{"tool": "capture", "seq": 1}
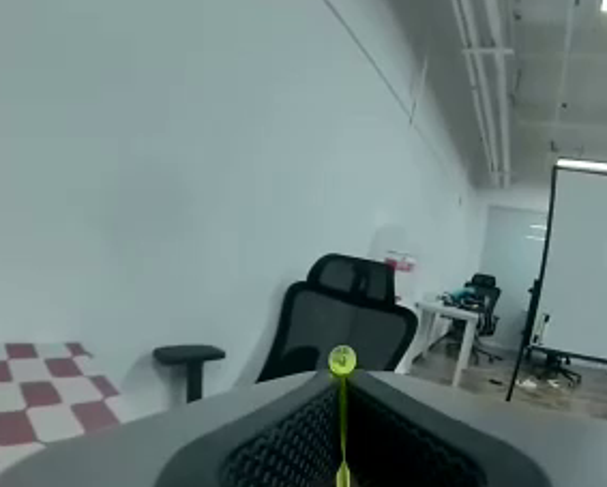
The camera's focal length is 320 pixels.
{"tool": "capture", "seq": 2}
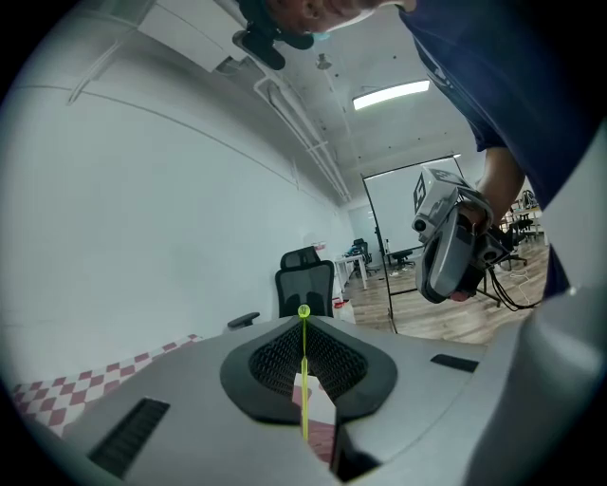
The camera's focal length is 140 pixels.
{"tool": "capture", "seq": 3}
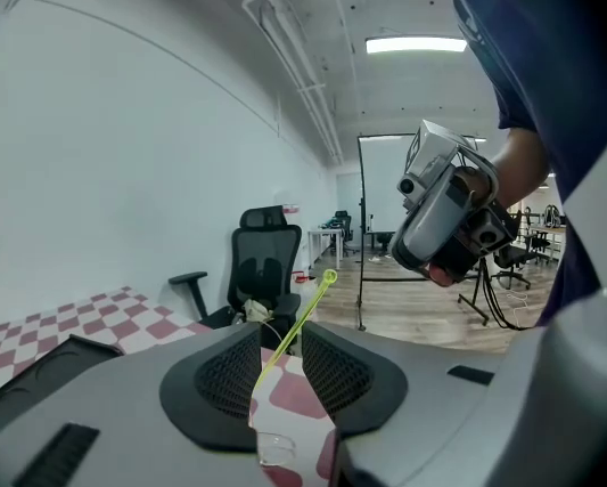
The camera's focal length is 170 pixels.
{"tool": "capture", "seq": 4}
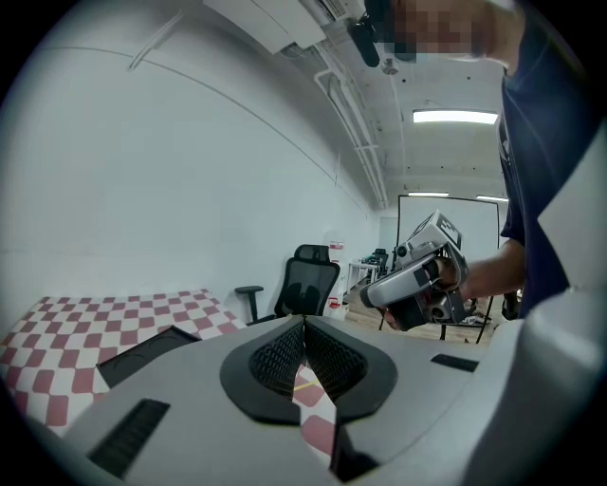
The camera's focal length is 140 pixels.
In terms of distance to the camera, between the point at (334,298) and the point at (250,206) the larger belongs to the point at (334,298).
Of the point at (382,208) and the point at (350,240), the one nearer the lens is the point at (350,240).
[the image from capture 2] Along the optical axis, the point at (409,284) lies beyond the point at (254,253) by 1.26 metres.
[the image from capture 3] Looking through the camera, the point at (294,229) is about 1.11 metres away.
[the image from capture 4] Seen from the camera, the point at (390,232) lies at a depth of 4.25 metres.
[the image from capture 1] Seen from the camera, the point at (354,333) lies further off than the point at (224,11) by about 0.29 metres.
